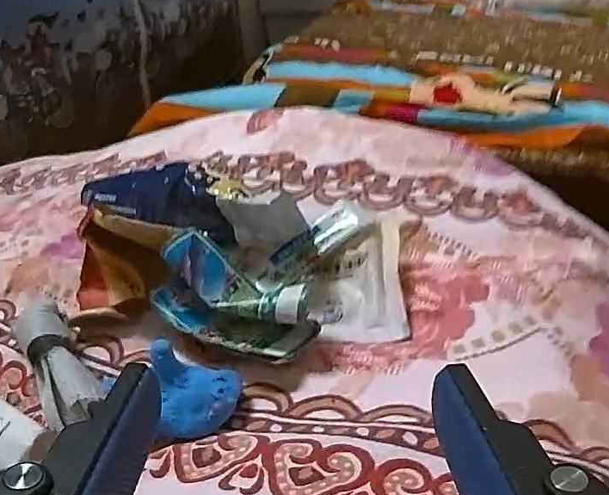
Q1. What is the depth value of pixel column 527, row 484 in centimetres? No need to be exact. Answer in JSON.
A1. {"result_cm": 7}

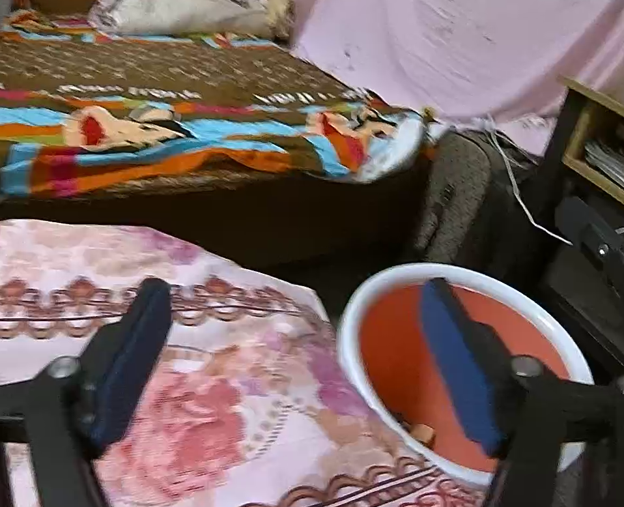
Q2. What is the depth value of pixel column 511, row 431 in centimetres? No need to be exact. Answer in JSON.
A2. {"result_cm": 6}

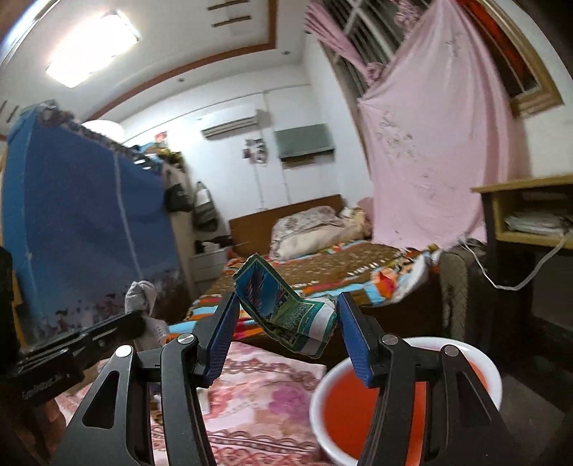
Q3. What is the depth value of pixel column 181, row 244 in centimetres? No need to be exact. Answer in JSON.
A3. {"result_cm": 212}

